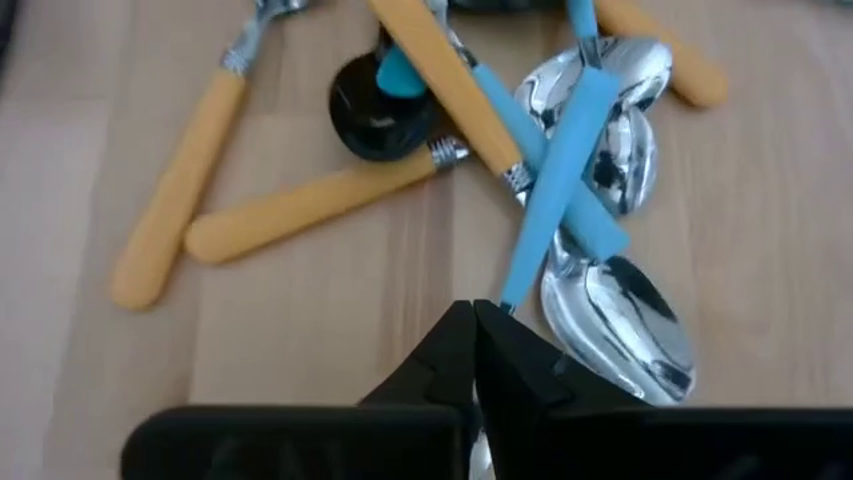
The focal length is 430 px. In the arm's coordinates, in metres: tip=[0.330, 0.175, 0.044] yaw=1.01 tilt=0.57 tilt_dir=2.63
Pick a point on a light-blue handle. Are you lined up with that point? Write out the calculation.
Light-blue handle: at (513, 296)
Going straight down, the gripper lands at: (460, 320)
Error right in the picture ≈ 0.018 m
Error up in the picture ≈ 0.008 m
Picture right, in the arm's axes = (cos(yaw), sin(yaw)) = (cos(1.01), sin(1.01)) = (0.532, 0.847)
Picture up, in the arm's axes = (-sin(yaw), cos(yaw)) = (-0.847, 0.532)
Move = error right * picture right + error up * picture up = 0.018 * (0.532, 0.847) + 0.008 * (-0.847, 0.532) = (0.003, 0.020) m
Target = tip + move = (0.330, 0.175) + (0.003, 0.020) = (0.333, 0.195) m
Distance to move = sqrt(0.003^2 + 0.020^2) = 0.02022 m
Lined up (within 0.02 m)? 0.02022 >= 0.02, so no
